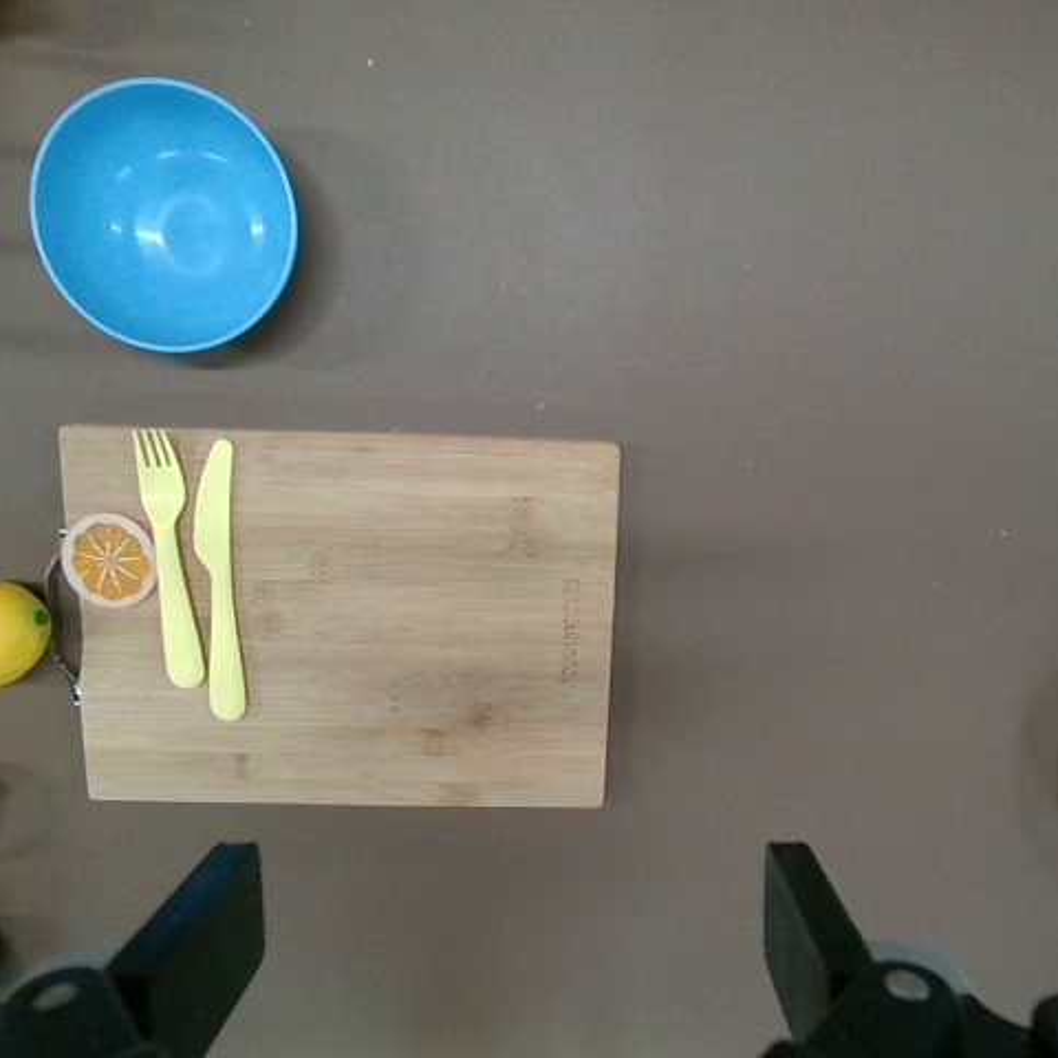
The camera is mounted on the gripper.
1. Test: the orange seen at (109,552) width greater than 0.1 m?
no
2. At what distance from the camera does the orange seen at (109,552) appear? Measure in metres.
The orange seen at (109,552) sits about 0.501 m away.
